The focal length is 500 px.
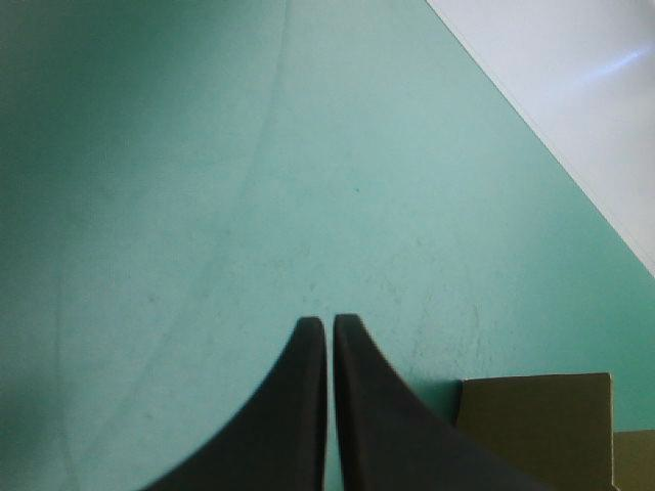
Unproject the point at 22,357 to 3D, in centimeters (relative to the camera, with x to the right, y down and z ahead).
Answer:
(-12.3, 5.6, 20.9)

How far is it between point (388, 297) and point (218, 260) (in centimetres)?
13.9

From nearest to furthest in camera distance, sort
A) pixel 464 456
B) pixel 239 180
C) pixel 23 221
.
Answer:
1. pixel 464 456
2. pixel 23 221
3. pixel 239 180

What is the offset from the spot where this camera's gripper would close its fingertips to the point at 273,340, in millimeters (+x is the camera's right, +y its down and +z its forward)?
(-30, 38, 172)

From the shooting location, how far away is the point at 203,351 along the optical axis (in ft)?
0.86

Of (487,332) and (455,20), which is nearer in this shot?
(487,332)

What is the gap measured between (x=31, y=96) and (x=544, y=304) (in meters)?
0.48

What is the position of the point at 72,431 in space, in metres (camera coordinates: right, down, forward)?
(-0.105, 0.088, 0.213)

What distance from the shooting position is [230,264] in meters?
0.29

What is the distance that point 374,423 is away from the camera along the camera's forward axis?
0.07m

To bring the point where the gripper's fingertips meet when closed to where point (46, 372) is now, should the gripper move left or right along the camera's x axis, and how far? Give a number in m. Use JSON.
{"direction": "left", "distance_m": 0.117}

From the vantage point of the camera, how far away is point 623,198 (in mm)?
682

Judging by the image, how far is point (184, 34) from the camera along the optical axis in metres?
0.32

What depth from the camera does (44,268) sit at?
0.23 m

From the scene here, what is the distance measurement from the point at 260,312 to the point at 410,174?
0.665 feet

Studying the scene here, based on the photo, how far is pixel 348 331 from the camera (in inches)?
4.19

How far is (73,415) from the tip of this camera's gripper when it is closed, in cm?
15.2

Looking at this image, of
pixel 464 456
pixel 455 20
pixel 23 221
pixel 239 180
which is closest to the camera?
pixel 464 456

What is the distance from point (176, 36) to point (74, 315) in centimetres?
17.8

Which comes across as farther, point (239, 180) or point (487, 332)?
point (487, 332)

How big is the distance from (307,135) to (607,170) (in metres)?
0.48

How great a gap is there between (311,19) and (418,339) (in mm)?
262

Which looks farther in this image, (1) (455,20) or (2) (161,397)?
(1) (455,20)

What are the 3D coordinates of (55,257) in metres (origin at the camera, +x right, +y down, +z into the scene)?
(-0.120, 0.017, 0.229)

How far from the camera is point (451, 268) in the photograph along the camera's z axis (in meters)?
0.43

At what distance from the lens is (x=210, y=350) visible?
0.867 ft

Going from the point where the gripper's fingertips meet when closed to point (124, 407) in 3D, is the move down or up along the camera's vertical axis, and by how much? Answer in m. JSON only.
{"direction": "down", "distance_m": 0.053}
